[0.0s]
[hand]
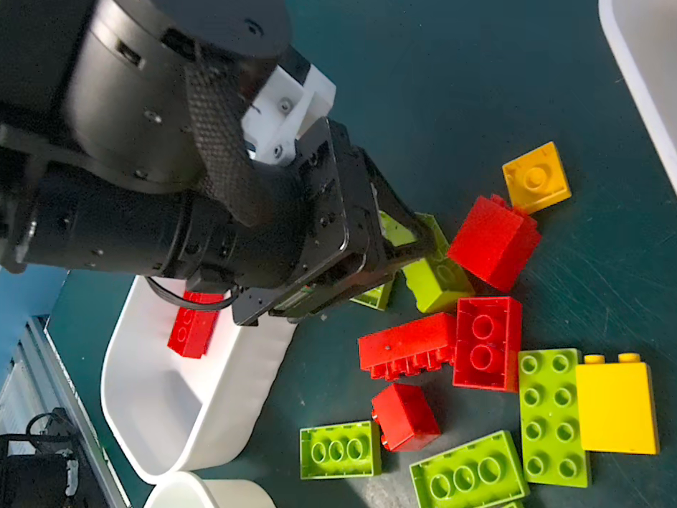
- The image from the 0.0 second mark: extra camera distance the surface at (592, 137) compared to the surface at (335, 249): 0.077 m
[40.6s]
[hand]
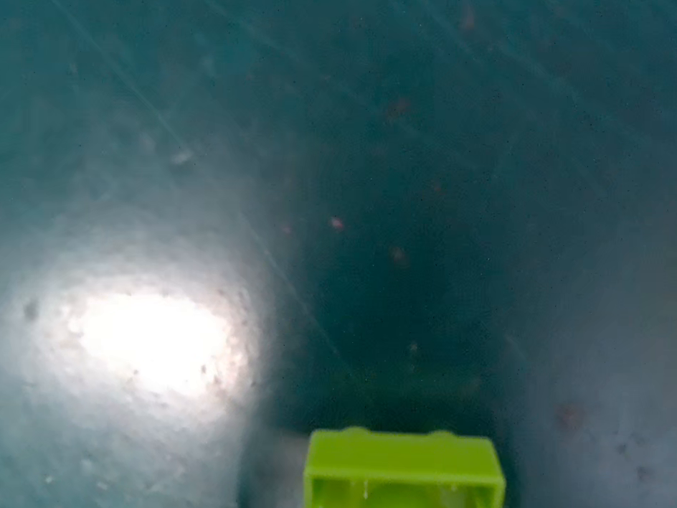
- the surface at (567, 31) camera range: 0.068 m
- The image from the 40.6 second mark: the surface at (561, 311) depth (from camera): 0.079 m
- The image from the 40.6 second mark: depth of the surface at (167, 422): 0.091 m
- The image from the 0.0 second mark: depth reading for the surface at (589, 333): 0.249 m
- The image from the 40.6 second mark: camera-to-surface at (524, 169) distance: 0.073 m
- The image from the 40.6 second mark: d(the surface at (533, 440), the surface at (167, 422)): 0.069 m
